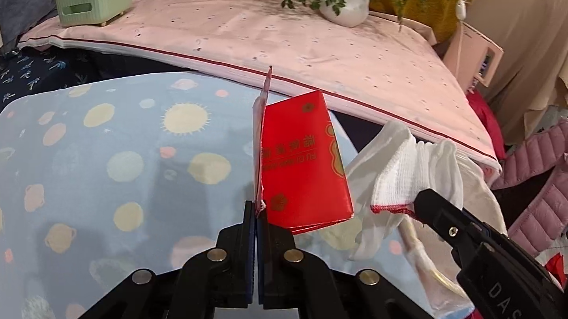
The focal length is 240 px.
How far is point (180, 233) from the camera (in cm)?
21.5
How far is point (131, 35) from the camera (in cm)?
41.3
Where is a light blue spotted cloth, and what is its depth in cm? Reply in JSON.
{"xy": [89, 184], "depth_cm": 23.3}
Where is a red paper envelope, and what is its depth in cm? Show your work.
Position in the image: (304, 182)
Endpoints: (261, 173), (339, 154)
Size in pixels = √((339 - 261)² + (173 - 154)²) = 80 px
True size ≈ 4.6 cm
Distance from the camera = focal length × true size / size in pixels = 240 × 4.6 / 80 = 13.8 cm
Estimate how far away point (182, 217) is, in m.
0.227
